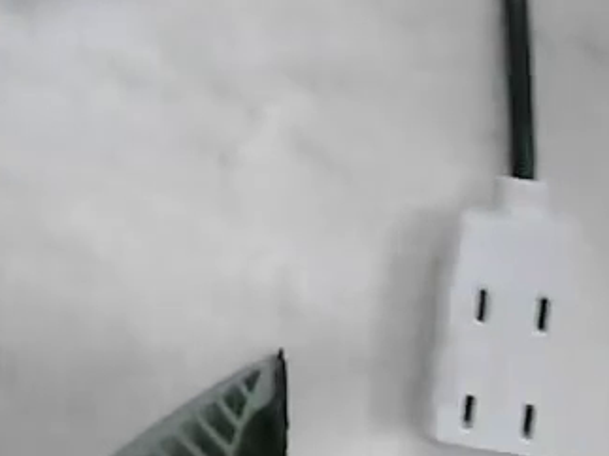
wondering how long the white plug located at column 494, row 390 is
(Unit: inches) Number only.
2.3
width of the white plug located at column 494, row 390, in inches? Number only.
1.0
